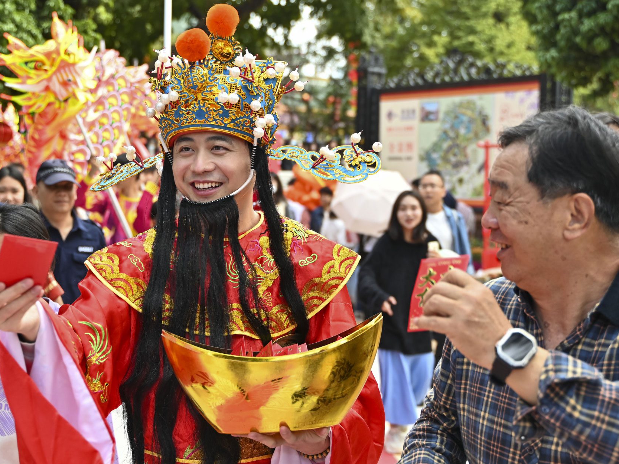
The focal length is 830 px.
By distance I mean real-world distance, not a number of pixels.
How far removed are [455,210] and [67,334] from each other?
5.43m

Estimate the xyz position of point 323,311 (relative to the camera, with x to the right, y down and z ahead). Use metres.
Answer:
(0.04, 0.22, 2.33)

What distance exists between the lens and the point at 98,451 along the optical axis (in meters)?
1.80

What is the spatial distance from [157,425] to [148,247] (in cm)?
50

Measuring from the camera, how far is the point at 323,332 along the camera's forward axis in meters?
2.31

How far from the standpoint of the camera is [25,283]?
5.28 ft

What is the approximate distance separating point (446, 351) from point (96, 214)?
16.4ft

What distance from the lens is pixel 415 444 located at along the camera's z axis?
6.32 ft

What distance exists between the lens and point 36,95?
5770mm

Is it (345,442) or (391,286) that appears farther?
(391,286)

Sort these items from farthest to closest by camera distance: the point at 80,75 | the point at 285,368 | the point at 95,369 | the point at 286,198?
the point at 286,198
the point at 80,75
the point at 95,369
the point at 285,368

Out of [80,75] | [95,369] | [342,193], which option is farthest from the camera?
[342,193]

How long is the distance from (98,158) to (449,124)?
902 centimetres

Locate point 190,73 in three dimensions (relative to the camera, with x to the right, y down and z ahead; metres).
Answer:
(-0.34, -0.45, 2.34)

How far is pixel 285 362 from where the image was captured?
1.71 m

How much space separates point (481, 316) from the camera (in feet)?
4.96

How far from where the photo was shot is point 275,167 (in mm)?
11465

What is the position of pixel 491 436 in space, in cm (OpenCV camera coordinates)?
(38, 42, 176)

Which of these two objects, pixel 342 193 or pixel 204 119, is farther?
pixel 342 193

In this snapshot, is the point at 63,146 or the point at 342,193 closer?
the point at 63,146

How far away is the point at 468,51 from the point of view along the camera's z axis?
22.4 metres

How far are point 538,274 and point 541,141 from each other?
10.4 inches

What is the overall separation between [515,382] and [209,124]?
1.17 metres
